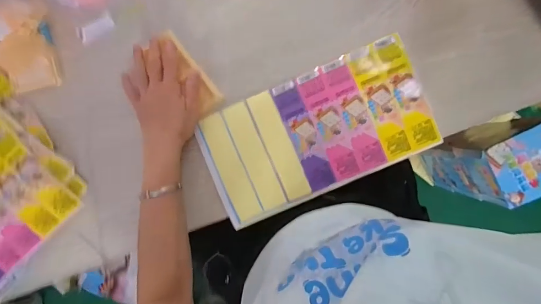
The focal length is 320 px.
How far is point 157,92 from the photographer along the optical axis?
1.523 feet

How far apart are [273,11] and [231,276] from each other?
0.462m

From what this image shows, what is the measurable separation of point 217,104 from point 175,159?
10.7 centimetres

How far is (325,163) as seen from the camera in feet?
1.581

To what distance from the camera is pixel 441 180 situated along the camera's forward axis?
1.033 m

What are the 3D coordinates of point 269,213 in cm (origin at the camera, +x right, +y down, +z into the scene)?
(-0.2, 9.4, 48.6)

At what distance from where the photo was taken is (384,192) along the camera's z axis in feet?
1.658

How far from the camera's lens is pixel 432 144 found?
472mm

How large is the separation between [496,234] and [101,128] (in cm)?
57.9

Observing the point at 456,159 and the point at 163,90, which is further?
the point at 456,159

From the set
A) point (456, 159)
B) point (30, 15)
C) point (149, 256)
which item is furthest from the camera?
point (456, 159)

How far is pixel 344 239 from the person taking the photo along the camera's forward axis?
1.168 feet

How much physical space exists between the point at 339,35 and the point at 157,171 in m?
0.340

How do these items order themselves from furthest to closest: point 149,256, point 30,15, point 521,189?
point 521,189, point 30,15, point 149,256

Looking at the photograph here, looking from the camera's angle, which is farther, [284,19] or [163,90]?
[284,19]

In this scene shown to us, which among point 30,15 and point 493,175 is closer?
point 30,15

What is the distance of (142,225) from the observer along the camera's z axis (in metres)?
0.424

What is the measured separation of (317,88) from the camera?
0.472m

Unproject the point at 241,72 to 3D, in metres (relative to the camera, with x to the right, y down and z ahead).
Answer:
(-0.048, -0.131, 0.529)

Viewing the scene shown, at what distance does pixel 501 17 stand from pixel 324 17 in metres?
0.252

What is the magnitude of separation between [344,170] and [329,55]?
184mm

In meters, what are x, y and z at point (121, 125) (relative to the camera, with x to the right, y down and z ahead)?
(-0.275, -0.049, 0.590)

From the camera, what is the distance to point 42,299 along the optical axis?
126.2 cm
